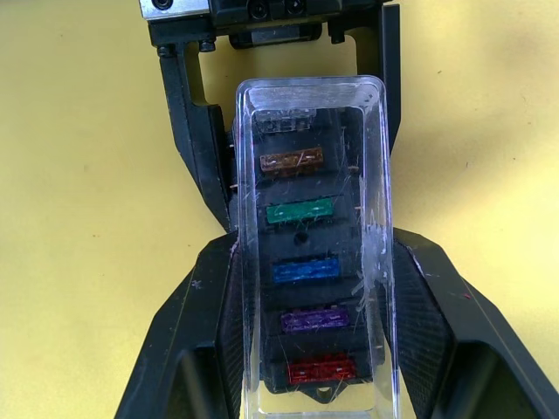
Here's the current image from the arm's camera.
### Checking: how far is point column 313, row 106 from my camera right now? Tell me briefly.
The camera is 9.6 centimeters from point column 313, row 106.

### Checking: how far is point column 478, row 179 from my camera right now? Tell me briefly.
The camera is 13.6 centimeters from point column 478, row 179.

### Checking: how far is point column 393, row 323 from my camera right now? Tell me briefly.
The camera is 8.4 centimeters from point column 393, row 323.

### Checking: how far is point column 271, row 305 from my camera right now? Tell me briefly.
The camera is 9.4 centimeters from point column 271, row 305.

